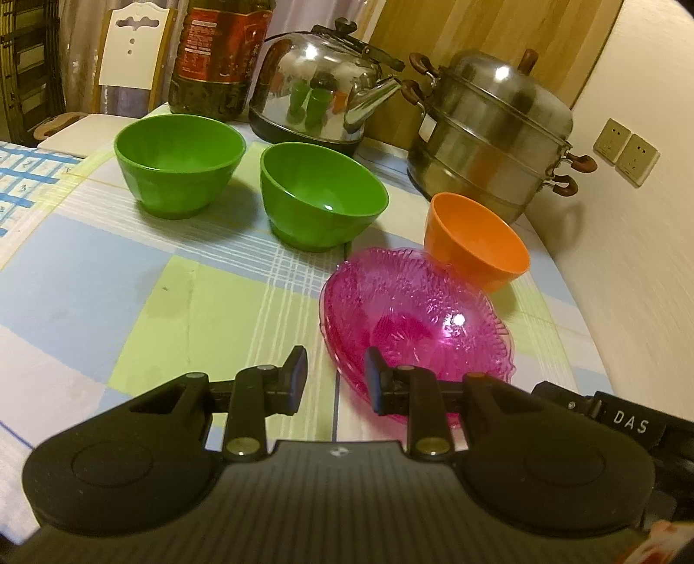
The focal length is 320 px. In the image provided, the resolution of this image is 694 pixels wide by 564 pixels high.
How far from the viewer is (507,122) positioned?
409 millimetres

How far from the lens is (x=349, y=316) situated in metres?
0.274

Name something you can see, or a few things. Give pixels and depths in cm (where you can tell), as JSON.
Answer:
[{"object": "steel steamer pot", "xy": [490, 130], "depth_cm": 42.8}, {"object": "pink glass dish", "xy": [412, 321]}, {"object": "steel kettle", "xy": [321, 87], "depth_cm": 46.1}, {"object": "orange bowl", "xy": [477, 243], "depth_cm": 43.8}, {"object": "chair", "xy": [126, 52], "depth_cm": 91.6}, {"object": "wall", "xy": [629, 239]}]

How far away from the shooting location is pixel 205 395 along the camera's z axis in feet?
0.284

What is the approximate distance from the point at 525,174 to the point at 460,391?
49.1 centimetres

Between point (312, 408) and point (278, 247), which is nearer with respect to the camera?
point (312, 408)

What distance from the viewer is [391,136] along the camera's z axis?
2.257 ft

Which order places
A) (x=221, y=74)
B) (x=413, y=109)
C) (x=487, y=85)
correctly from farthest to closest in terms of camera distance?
(x=413, y=109), (x=221, y=74), (x=487, y=85)

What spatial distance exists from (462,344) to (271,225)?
25.1 cm

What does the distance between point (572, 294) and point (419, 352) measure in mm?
456

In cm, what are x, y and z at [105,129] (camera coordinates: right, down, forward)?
(-96.6, -60.3, 97.9)

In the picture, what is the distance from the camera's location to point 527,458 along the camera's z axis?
1.93 inches

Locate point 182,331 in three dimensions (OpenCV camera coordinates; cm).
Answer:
(-12.9, 4.7, 24.3)

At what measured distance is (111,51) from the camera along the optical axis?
89.5 cm

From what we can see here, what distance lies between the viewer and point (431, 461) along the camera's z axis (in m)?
0.056

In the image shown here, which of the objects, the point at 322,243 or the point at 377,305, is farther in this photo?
the point at 322,243

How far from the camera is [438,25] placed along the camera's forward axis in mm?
499

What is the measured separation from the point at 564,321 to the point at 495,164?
0.287 metres
